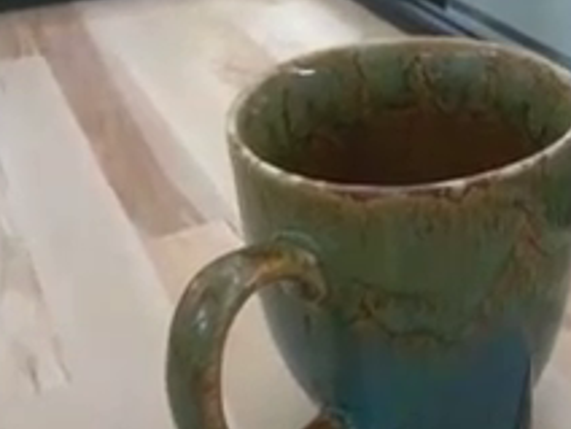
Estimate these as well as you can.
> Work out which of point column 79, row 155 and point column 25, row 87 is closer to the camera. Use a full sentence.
In this photo, of point column 79, row 155 and point column 25, row 87, the one closer to the camera is point column 79, row 155.
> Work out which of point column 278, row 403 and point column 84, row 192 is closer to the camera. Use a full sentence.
In this photo, of point column 278, row 403 and point column 84, row 192, the one closer to the camera is point column 278, row 403.
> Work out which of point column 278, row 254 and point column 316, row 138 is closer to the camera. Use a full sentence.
In this photo, of point column 278, row 254 and point column 316, row 138, the one closer to the camera is point column 278, row 254.
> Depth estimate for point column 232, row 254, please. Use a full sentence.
The depth at point column 232, row 254 is 21.4 cm.
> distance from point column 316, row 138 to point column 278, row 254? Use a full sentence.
Between point column 316, row 138 and point column 278, row 254, the distance is 7.3 cm.
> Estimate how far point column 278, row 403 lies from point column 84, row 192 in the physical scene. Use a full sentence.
The estimated distance from point column 278, row 403 to point column 84, row 192 is 19.1 cm.
